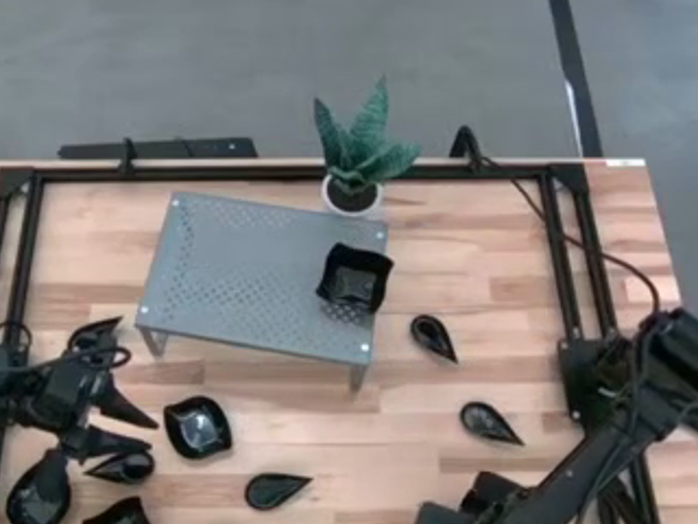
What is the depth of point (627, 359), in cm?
67.7
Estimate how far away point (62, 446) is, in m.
0.72
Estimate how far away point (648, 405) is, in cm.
62.3
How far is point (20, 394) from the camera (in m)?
0.74
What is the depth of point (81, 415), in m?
0.76
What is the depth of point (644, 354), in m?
0.65
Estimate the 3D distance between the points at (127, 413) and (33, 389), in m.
0.10
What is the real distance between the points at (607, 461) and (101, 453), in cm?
51.4
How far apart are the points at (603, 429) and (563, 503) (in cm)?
8.2
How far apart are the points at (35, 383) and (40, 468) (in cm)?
9.3
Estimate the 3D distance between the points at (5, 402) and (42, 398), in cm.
6.7
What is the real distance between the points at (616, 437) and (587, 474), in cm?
4.5
